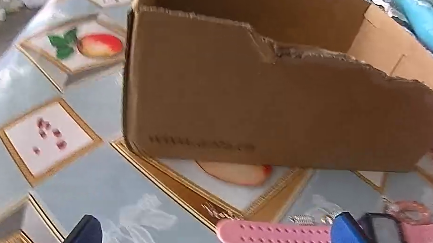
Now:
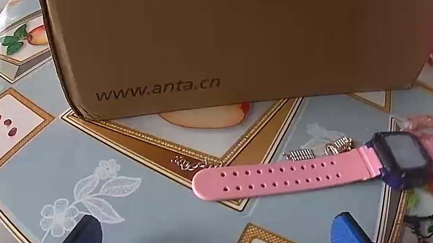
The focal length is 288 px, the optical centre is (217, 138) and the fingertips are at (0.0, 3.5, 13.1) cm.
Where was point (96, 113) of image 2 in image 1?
[144, 149]
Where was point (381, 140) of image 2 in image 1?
[369, 220]
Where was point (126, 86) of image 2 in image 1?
[177, 136]
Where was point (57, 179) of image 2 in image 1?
[104, 201]
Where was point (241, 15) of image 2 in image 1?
[288, 105]
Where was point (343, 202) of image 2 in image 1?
out of view
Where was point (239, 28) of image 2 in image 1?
[284, 114]
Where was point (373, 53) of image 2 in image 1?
[383, 144]
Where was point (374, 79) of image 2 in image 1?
[378, 161]
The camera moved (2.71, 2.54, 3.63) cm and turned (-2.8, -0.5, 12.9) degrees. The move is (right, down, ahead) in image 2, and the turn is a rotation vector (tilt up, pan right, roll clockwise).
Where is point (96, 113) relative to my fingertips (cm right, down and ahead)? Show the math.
Match in image 1: (144, 149)
Lens distortion: too large to triangulate
Depth ≈ 17.0 cm
Right of the camera ≈ -7.6 cm
Down from the camera ≈ -1.6 cm
Offset = (right, down, depth) − fingertips = (-7.6, -1.6, 17.0) − (0.0, 3.5, 13.1) = (-7.6, -5.1, 3.9) cm
If I closed now, would that point be between the fingertips? no
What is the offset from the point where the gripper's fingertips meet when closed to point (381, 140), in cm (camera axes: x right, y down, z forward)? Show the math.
Match in image 1: (369, 220)
Lens distortion: too large to triangulate
Depth ≈ 16.3 cm
Right of the camera ≈ 10.5 cm
Down from the camera ≈ 0.2 cm
Offset = (right, down, depth) − fingertips = (10.5, 0.2, 16.3) − (0.0, 3.5, 13.1) = (10.5, -3.3, 3.2) cm
If I closed now, would that point be between the fingertips? no
